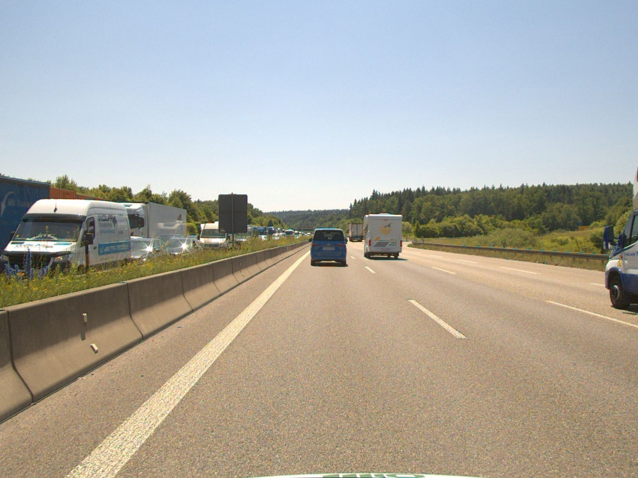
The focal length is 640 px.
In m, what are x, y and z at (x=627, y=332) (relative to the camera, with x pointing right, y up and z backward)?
(4.91, -1.42, -10.11)

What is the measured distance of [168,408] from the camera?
5594 mm

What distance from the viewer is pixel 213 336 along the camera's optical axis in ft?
31.1

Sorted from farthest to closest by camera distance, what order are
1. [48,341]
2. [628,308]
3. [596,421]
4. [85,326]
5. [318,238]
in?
[318,238], [628,308], [85,326], [48,341], [596,421]

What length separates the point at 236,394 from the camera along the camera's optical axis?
6.03 meters

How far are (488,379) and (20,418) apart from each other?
14.6 feet

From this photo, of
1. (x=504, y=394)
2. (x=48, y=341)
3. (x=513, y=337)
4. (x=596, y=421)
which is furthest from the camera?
(x=513, y=337)

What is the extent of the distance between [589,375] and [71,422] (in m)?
5.20

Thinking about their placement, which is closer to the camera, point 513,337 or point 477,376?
point 477,376

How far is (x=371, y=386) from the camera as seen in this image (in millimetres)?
6380

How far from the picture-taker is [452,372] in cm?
704

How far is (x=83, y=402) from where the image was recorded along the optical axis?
5.74 meters

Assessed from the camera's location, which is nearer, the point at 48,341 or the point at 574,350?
the point at 48,341

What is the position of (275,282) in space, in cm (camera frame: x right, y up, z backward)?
(-136, -129, -2024)

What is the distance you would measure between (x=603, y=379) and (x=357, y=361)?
8.88 ft

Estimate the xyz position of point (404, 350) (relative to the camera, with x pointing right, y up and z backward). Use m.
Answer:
(1.12, -1.39, -8.40)

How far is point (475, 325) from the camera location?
10.7 metres

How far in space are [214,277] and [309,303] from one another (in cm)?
305

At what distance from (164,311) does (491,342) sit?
5292 mm

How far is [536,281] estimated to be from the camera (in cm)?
2154

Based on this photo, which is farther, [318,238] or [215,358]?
[318,238]

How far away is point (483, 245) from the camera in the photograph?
194 feet

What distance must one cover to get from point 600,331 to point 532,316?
1.97m
